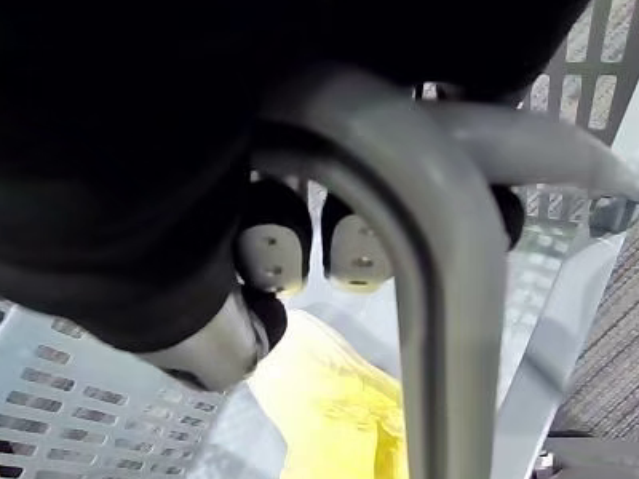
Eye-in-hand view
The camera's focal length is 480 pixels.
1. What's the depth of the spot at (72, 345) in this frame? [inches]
10.6 in
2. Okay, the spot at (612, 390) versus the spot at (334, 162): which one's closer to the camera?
the spot at (334, 162)
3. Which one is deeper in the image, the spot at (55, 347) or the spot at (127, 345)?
the spot at (55, 347)
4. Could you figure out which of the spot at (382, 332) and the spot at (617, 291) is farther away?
the spot at (617, 291)
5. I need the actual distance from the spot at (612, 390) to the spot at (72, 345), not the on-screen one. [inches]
23.3 in
